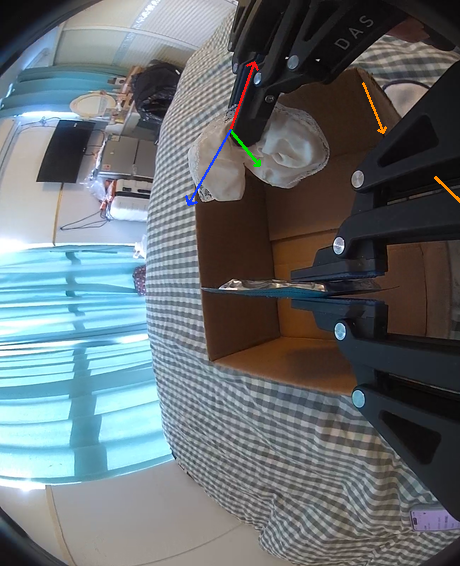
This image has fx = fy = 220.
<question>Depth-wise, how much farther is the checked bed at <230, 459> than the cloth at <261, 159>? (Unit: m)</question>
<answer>about 0.216 m</answer>
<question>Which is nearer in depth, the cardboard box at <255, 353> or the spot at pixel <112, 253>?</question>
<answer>the cardboard box at <255, 353></answer>
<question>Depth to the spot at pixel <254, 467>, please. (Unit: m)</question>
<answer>about 0.300 m</answer>
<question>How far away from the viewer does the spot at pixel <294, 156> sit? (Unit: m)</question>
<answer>about 0.118 m</answer>
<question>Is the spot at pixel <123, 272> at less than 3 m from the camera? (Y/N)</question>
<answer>Y</answer>
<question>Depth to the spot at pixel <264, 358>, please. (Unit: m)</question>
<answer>about 0.191 m</answer>
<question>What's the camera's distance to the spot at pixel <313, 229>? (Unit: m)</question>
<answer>about 0.227 m</answer>
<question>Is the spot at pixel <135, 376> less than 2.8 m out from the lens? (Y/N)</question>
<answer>Y</answer>
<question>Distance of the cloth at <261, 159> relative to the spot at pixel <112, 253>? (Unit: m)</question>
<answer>about 2.213 m</answer>
